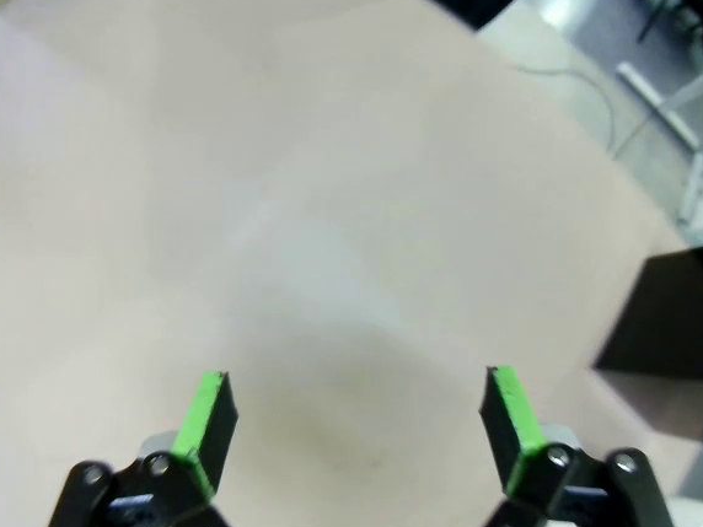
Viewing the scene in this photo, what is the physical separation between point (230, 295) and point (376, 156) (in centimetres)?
13.6

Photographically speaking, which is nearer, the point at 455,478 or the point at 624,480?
the point at 624,480

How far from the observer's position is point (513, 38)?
1.39 metres

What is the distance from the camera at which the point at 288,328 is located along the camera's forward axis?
0.28m

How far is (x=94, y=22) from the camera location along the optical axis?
282 millimetres

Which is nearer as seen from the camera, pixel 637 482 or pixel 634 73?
pixel 637 482

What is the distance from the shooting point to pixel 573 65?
4.658 feet

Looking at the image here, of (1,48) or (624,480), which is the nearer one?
(624,480)

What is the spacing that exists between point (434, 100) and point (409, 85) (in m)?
0.02

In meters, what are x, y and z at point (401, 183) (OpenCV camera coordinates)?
(0.034, -0.055, 0.306)

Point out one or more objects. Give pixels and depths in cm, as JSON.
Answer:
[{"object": "black box", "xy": [672, 333], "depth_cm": 25.6}]

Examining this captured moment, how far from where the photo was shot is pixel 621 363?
0.29 metres

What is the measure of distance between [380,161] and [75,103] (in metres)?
0.23

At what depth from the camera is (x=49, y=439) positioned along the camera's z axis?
0.25 meters

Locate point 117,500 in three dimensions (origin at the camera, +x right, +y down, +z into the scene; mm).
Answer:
(-50, 51, 78)

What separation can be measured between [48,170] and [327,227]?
20.9 centimetres

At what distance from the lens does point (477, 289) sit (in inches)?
12.11

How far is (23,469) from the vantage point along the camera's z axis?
9.49 inches
